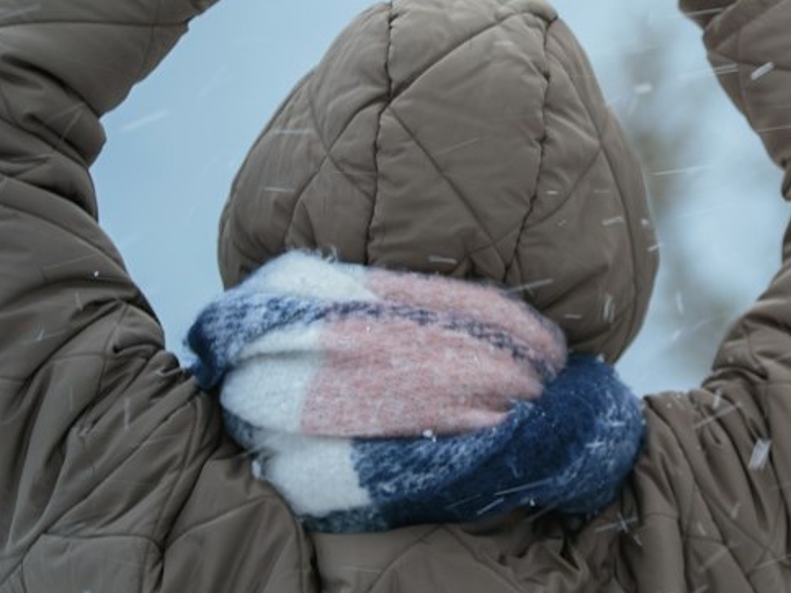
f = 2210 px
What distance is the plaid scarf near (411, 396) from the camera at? 1.25 meters
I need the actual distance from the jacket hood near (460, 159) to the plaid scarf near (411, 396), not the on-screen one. 0.14 meters
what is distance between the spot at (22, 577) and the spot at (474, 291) 0.31 meters
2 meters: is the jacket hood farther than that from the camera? no
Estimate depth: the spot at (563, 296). 1.32 meters
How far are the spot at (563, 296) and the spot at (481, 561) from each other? 0.16 meters
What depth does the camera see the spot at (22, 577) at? 1.28 meters
